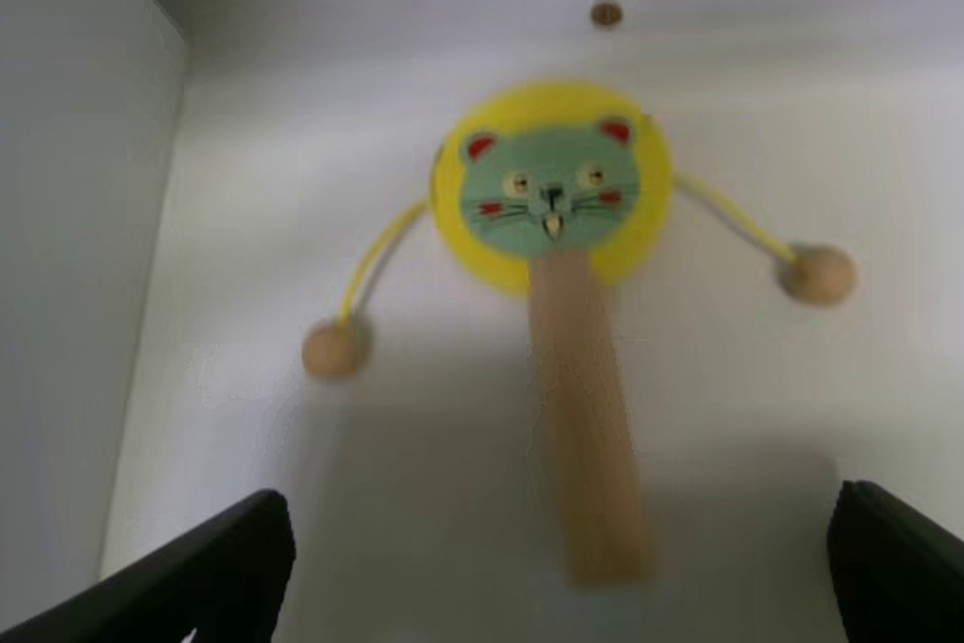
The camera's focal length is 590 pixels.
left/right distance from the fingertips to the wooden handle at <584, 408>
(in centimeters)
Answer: Right: 1.1 cm.
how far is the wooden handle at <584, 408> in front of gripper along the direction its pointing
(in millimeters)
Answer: About 18 mm.
